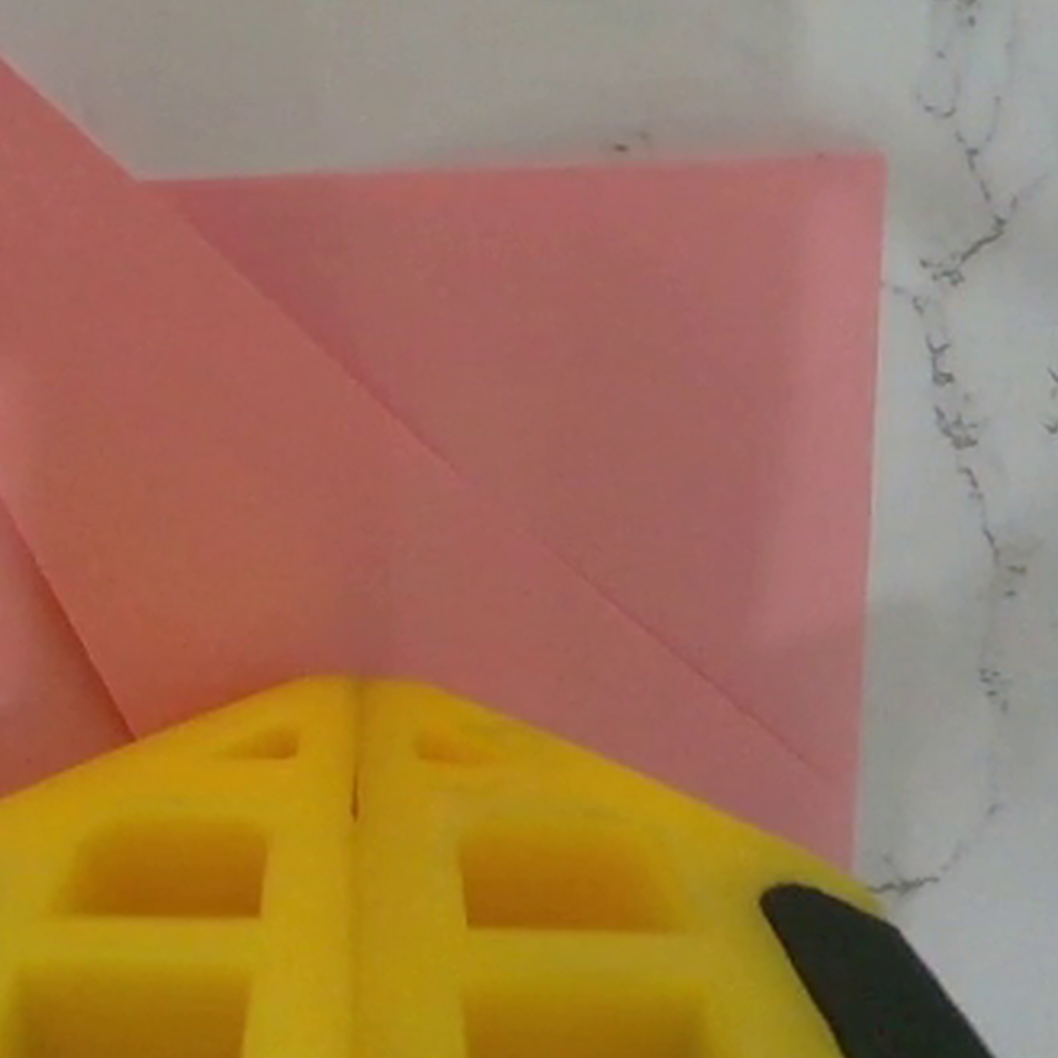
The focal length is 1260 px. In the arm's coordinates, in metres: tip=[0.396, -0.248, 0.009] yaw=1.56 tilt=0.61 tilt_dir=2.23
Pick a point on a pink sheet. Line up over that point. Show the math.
Pink sheet: at (516, 438)
Where the gripper would land: (355, 747)
Offset right in the image ~ 0.013 m
Offset up in the image ~ 0.023 m
Image right, in the arm's axes = (cos(yaw), sin(yaw)) = (cos(1.56), sin(1.56)) = (0.011, 1.000)
Image up, in the arm's axes = (-sin(yaw), cos(yaw)) = (-1.000, 0.011)
Move = offset right * image right + offset up * image up = 0.013 * (0.011, 1.000) + 0.023 * (-1.000, 0.011) = (-0.023, 0.013) m
Goal = tip + move = (0.396, -0.248) + (-0.023, 0.013) = (0.373, -0.235) m
Distance to move = sqrt((-0.023)**2 + 0.013**2) = 0.026 m
Lined up already (within 0.02 m)? 0.026 >= 0.02, so no
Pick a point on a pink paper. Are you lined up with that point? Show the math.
Pink paper: at (236, 522)
Where the gripper would land: (355, 747)
Offset right in the image ~ -0.010 m
Offset up in the image ~ 0.020 m
Image right, in the arm's axes = (cos(yaw), sin(yaw)) = (cos(1.56), sin(1.56)) = (0.011, 1.000)
Image up, in the arm's axes = (-sin(yaw), cos(yaw)) = (-1.000, 0.011)
Move = offset right * image right + offset up * image up = -0.010 * (0.011, 1.000) + 0.020 * (-1.000, 0.011) = (-0.020, -0.010) m
Goal = tip + move = (0.396, -0.248) + (-0.020, -0.010) = (0.376, -0.258) m
Distance to move = sqrt((-0.020)**2 + (-0.010)**2) = 0.022 m
Lined up (within 0.02 m)? 0.022 >= 0.02, so no
